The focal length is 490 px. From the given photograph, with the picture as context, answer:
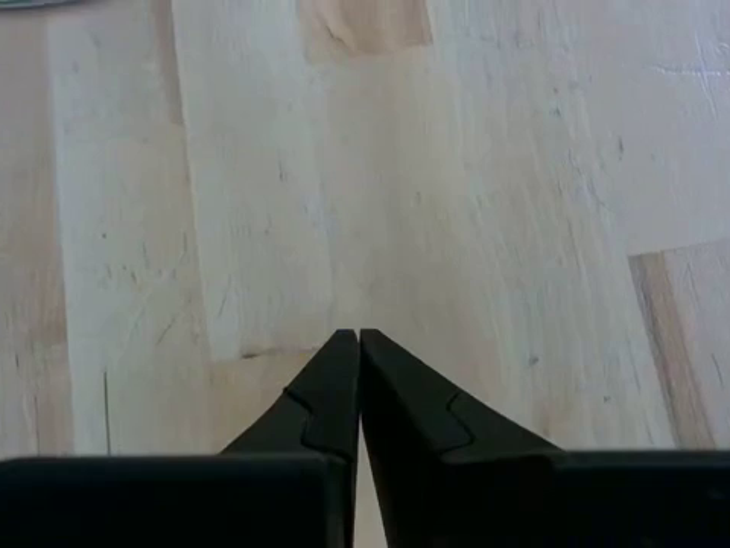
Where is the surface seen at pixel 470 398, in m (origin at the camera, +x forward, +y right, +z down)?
(0.076, 0.016, 0.018)

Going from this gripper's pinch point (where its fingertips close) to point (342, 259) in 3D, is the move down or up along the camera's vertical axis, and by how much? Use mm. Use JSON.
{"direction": "up", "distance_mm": 23}

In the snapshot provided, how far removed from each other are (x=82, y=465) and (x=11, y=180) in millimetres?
168

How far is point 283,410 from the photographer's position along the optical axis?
0.068 m

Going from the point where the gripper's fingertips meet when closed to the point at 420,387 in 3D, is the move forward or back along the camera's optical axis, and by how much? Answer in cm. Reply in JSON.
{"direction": "back", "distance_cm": 3.2}

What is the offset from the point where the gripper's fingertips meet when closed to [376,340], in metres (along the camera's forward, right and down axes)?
(-0.010, 0.002, -0.005)

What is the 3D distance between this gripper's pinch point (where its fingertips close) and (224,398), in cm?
6.2

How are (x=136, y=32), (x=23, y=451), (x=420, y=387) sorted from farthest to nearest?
(x=136, y=32) → (x=23, y=451) → (x=420, y=387)

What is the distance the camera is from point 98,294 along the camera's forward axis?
15.3cm

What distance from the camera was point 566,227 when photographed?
6.19 inches

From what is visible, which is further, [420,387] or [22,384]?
[22,384]

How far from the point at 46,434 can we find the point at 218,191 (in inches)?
3.72

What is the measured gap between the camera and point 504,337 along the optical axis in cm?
15.2

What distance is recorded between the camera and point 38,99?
163 mm

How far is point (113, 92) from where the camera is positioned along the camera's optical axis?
0.164 meters

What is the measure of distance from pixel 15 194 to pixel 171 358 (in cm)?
8.0

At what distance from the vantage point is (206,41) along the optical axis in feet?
0.546

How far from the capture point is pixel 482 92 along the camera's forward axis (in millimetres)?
164

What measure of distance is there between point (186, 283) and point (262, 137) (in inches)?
2.12

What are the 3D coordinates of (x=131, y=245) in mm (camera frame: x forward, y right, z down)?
(156, -77, -9)

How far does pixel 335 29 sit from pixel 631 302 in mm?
128

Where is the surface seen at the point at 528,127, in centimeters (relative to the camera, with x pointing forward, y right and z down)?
(16.2, 5.2, -4.7)

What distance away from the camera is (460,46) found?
6.55 inches

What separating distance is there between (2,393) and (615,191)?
20.4 cm

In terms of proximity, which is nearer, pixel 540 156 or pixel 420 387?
pixel 420 387

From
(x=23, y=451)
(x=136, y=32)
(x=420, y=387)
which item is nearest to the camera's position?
(x=420, y=387)
